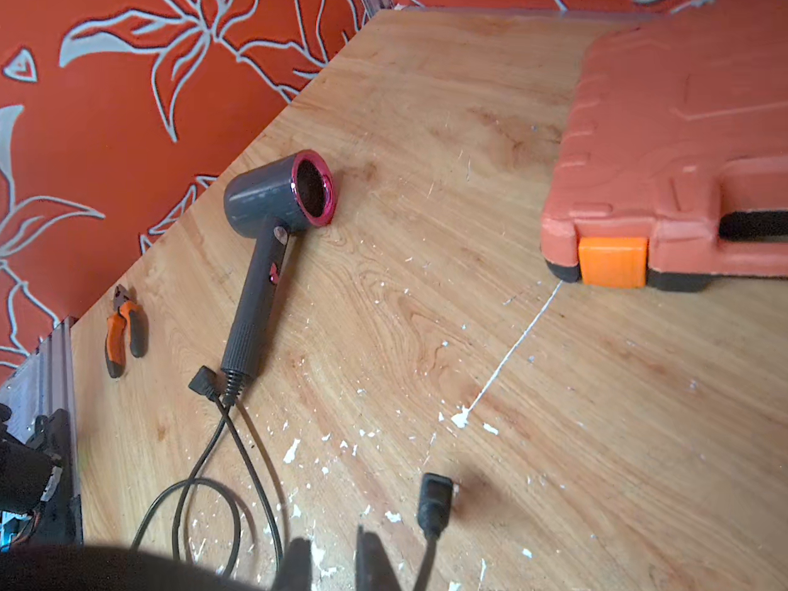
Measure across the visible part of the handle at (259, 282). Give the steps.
Real size ~ 16.8 cm
Edges: (236, 384), (274, 218)
Apparent size = sqrt((274 - 236)**2 + (384 - 218)**2) = 170 px
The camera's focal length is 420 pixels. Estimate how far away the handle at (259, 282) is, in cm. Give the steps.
Depth = focal length * real size / apparent size = 420 * 16.8 / 170 = 41.5 cm
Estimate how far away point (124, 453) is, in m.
0.46
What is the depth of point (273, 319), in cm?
44.5
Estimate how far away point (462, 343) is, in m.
0.32
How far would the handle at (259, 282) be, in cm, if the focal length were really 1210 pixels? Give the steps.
Depth = focal length * real size / apparent size = 1210 * 16.8 / 170 = 119.6 cm
